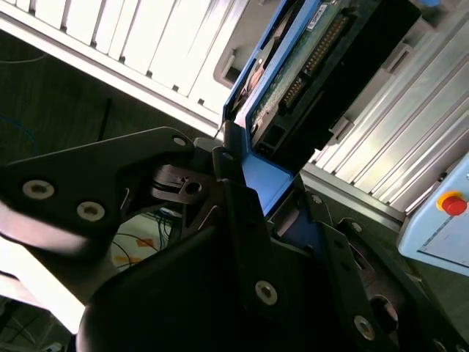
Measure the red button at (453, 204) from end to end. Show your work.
Real size ≈ 3.0 cm
Endpoints: (447, 198), (462, 213)
Size in the image = √((462 - 447)² + (213 - 198)²) = 21 px
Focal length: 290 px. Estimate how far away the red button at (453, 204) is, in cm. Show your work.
Distance from the camera = focal length × real size / size in the image = 290 × 3.0 / 21 = 41.4 cm
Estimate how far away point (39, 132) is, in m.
1.342
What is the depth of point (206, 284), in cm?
6.7
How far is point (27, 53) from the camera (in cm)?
116.2
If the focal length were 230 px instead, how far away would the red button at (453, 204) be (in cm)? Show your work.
Distance from the camera = focal length × real size / size in the image = 230 × 3.0 / 21 = 32.9 cm
